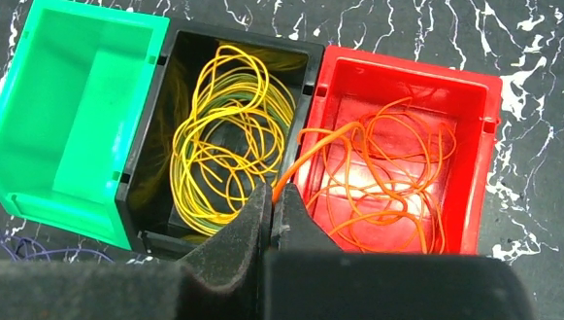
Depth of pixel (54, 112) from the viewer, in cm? 37.7
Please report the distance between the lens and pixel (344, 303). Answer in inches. 1.3
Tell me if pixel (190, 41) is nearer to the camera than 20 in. Yes
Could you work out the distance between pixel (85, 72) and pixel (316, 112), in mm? 246
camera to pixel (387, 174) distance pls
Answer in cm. 34.2
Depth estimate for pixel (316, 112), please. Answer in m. 0.283
